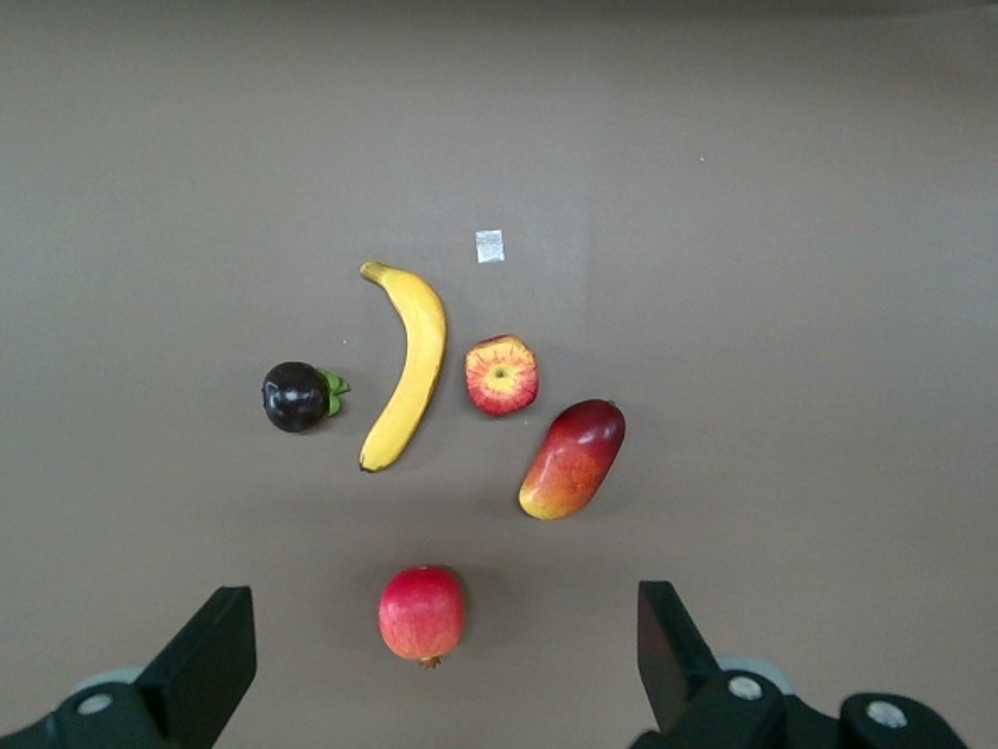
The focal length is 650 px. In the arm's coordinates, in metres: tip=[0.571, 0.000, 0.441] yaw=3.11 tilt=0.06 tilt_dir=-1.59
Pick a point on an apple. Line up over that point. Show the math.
Apple: at (502, 377)
Where the gripper would land: (481, 413)
Offset right in the picture ≈ 0.018 m
Offset up in the picture ≈ 0.032 m
Picture right, in the arm's axes = (cos(yaw), sin(yaw)) = (cos(3.11), sin(3.11)) = (-1.000, 0.032)
Picture up, in the arm's axes = (-sin(yaw), cos(yaw)) = (-0.032, -1.000)
Move = offset right × picture right + offset up × picture up = 0.018 × (-1.000, 0.032) + 0.032 × (-0.032, -1.000) = (-0.019, -0.031) m
Target = tip + move = (0.571, 0.000) + (-0.019, -0.031) = (0.552, -0.031) m
Length of the move = √((-0.019)² + (-0.031)²) = 0.036 m
Lined up before moving (within 0.02 m)? 0.036 ≥ 0.02, so no
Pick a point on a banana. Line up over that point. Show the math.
Banana: at (413, 364)
Where the gripper would land: (481, 413)
Offset right in the picture ≈ -0.059 m
Offset up in the picture ≈ 0.044 m
Picture right, in the arm's axes = (cos(yaw), sin(yaw)) = (cos(3.11), sin(3.11)) = (-1.000, 0.032)
Picture up, in the arm's axes = (-sin(yaw), cos(yaw)) = (-0.032, -1.000)
Move = offset right × picture right + offset up × picture up = -0.059 × (-1.000, 0.032) + 0.044 × (-0.032, -1.000) = (0.058, -0.046) m
Target = tip + move = (0.571, 0.000) + (0.058, -0.046) = (0.629, -0.046) m
Length of the move = √(0.058² + (-0.046)²) = 0.074 m
Lined up before moving (within 0.02 m)? 0.074 ≥ 0.02, so no
